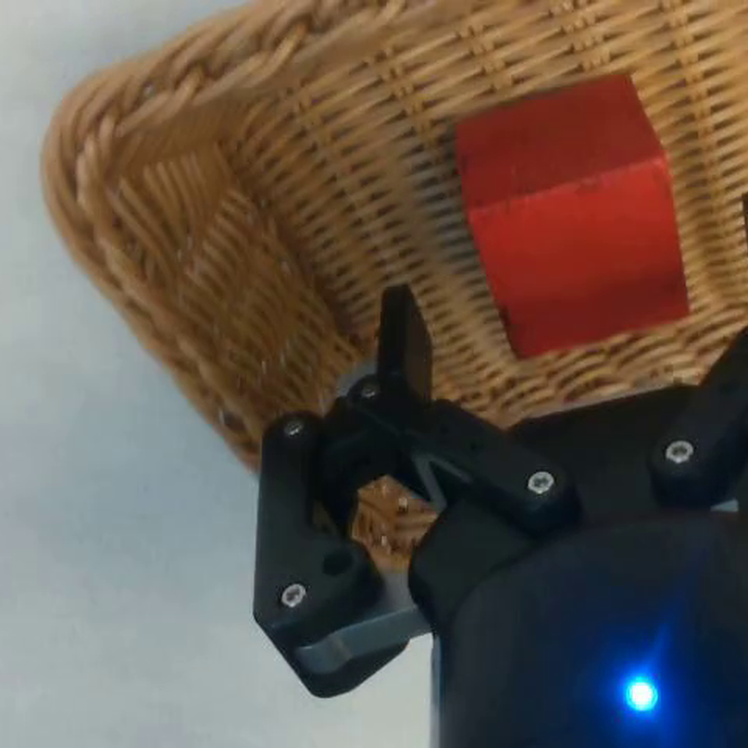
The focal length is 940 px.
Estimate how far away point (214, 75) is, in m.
0.208
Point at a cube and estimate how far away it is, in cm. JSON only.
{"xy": [574, 212], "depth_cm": 22.5}
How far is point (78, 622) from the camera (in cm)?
43.5
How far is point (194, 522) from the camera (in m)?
0.395
